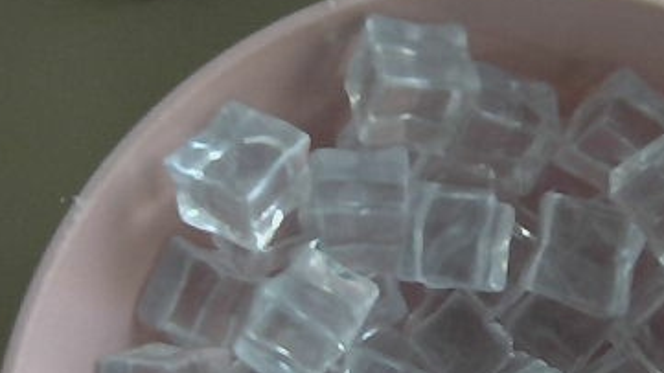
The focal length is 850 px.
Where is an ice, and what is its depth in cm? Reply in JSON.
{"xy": [238, 173], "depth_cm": 19.1}
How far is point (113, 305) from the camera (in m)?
0.196
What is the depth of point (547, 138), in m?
0.197
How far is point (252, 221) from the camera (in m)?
0.194
